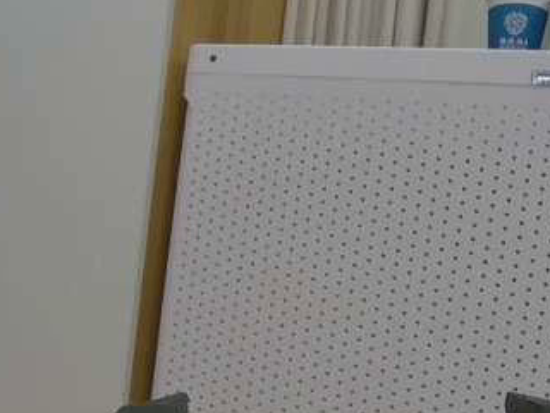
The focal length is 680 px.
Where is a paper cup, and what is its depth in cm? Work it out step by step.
Location: (514, 9)
Endpoints: (488, 17), (547, 17)
Apparent span = 547 − 488 = 59 px
Physical span ≈ 7.3 cm
Distance = focal length × physical span / apparent span = 680 × 7.3 / 59 = 84.1 cm
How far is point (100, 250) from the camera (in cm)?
93.2
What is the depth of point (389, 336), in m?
0.803
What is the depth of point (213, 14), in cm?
99.9
